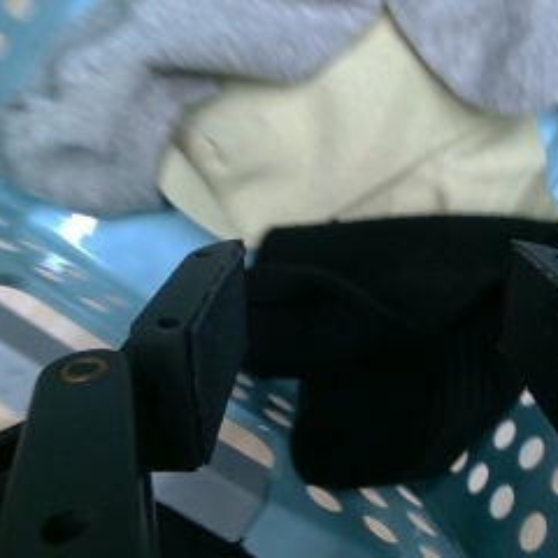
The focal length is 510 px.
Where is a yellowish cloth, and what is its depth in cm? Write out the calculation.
Pixel: (354, 145)
Edges: (174, 143), (496, 116)
Size in pixels = √((496 − 174)² + (143 − 116)²) = 323 px
Physical size ≈ 11.4 cm
Depth = focal length × physical size / size in pixels = 510 × 11.4 / 323 = 18.0 cm
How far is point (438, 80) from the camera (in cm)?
18.2
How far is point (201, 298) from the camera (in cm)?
8.0
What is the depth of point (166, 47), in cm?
15.9
